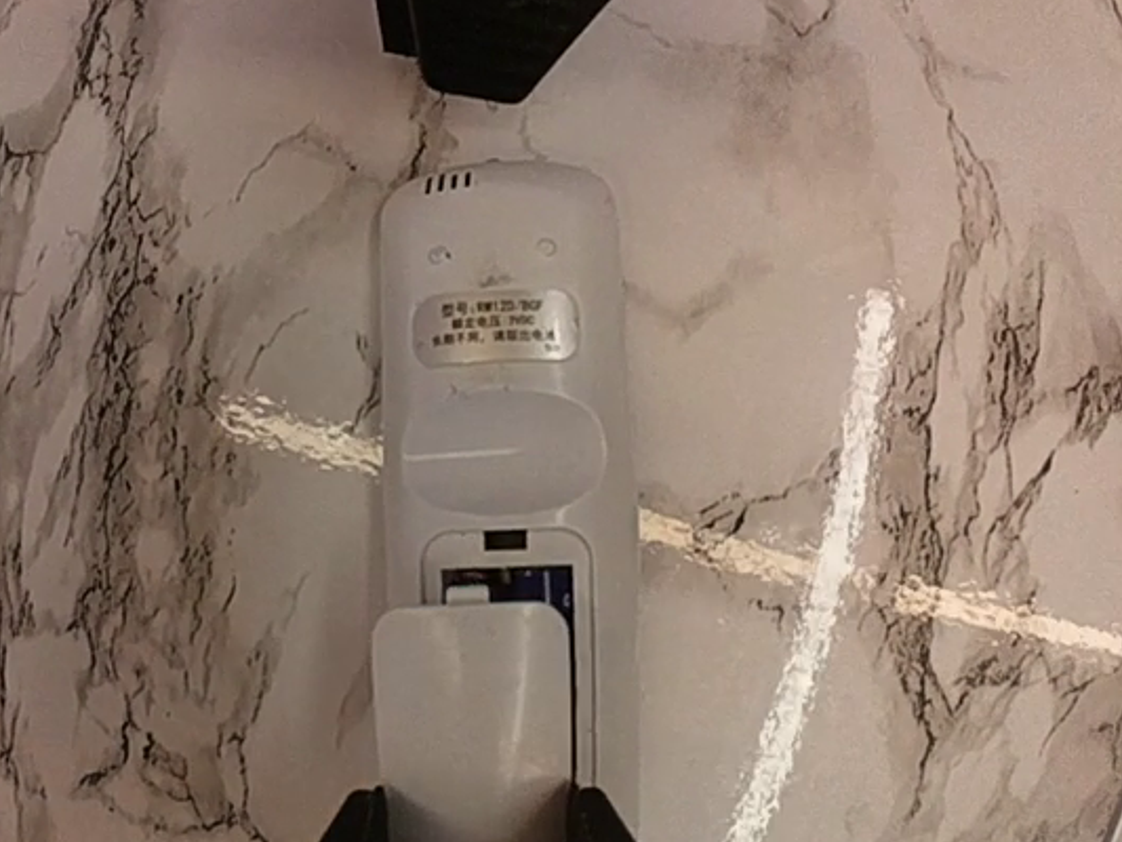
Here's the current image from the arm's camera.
Sanity check: how long is the grey label really? (Unit: mm)
approximately 27 millimeters
From this photo, how wide is the grey label? (Unit: mm)
approximately 12 millimeters
In this picture, how far from the camera is the grey label? (Unit: mm)
approximately 115 millimeters
